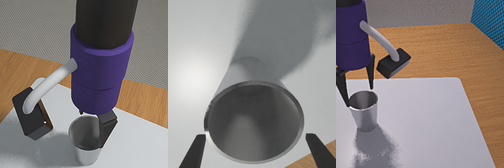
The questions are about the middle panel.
**Question:** how far in front of the tool tip is the cup, along the approach
Report lengths in centimeters.
**Answer:** 6.1

**Question:** Gripper pointing at the cup with under 4 cm of offset from its axis? True or false?
**Answer:** true

